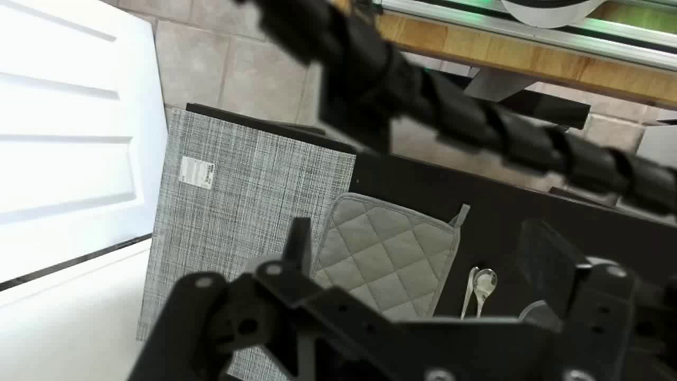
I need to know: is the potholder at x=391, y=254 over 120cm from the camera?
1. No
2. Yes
1.

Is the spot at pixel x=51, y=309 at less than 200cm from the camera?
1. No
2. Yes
2.

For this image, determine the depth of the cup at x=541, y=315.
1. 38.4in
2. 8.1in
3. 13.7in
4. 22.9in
4.

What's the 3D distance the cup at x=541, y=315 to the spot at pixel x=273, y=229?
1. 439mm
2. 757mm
1.

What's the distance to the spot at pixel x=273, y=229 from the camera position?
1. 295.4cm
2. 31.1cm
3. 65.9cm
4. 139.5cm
3.

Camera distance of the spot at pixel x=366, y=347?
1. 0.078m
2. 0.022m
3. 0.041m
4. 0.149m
1.

